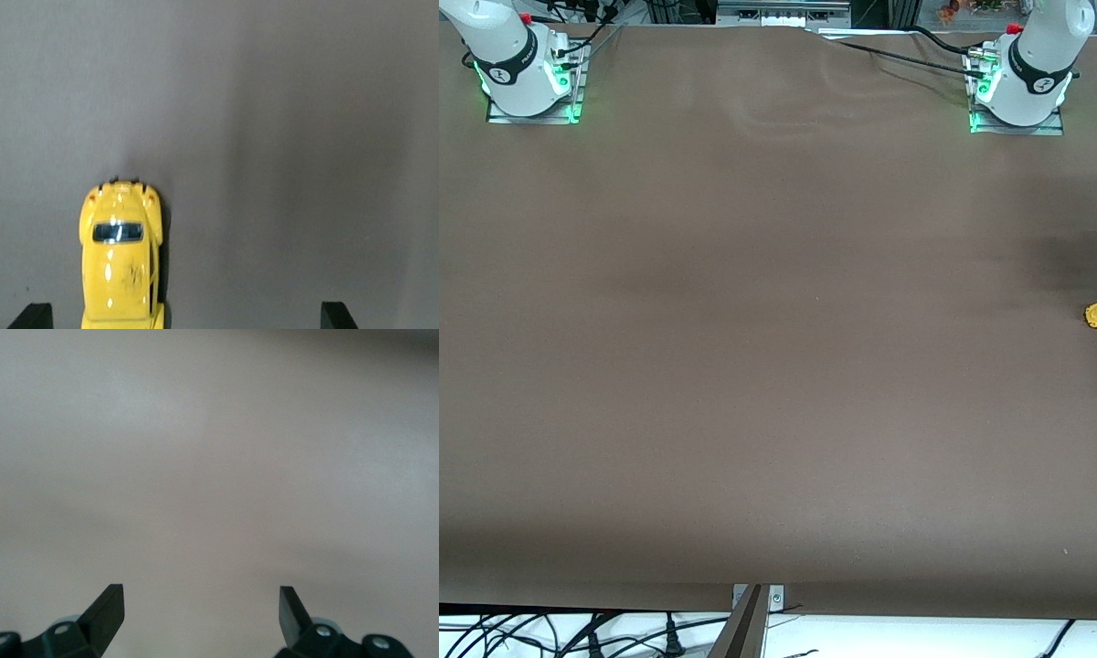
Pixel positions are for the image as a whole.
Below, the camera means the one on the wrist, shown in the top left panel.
Operator: Estimate the left/right move needed to align the gripper with the yellow beetle car at x=121, y=271. [mm]
Robot: Left 39 millimetres
Operator: how far forward must the claw go to be level with the yellow beetle car at x=121, y=271
[mm]
Robot: About 68 millimetres
